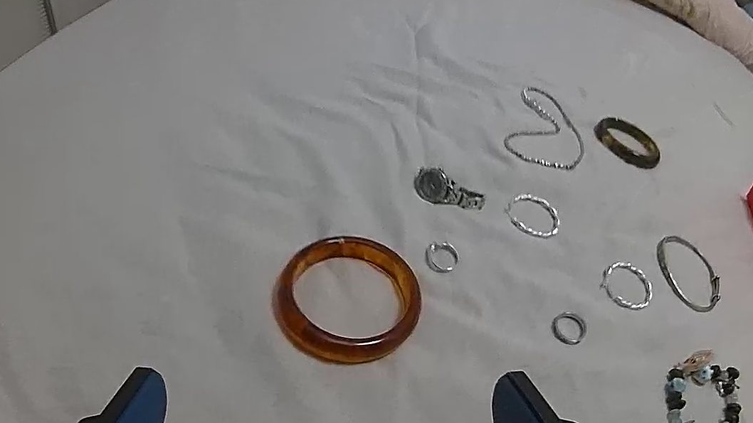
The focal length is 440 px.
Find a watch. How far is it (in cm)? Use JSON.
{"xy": [435, 187], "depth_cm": 29.4}
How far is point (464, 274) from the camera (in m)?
0.25
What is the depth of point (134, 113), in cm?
35.2
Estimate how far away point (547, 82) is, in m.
0.43
